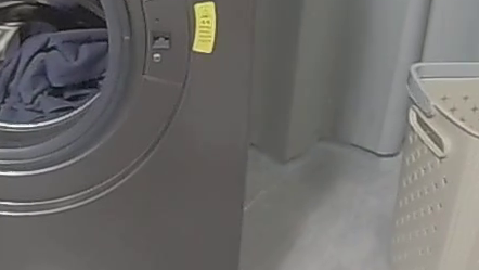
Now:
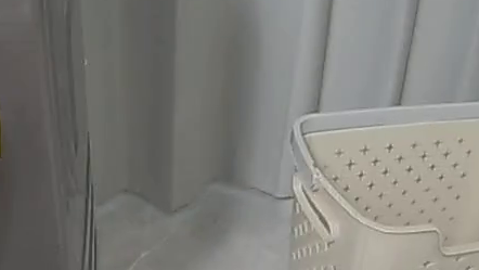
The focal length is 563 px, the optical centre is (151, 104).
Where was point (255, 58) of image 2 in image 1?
[366, 25]
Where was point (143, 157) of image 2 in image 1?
[263, 109]
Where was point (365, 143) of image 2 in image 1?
[466, 92]
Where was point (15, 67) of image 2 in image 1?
out of view
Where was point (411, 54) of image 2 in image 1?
out of view
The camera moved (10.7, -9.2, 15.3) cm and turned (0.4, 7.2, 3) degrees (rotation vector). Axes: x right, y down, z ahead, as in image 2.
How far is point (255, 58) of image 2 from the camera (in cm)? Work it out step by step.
Same point in image 1: (366, 25)
Lens distortion: too large to triangulate
Depth ≈ 104.8 cm
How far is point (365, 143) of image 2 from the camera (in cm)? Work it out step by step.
Same point in image 1: (466, 92)
Lens distortion: too large to triangulate
Depth ≈ 75.1 cm
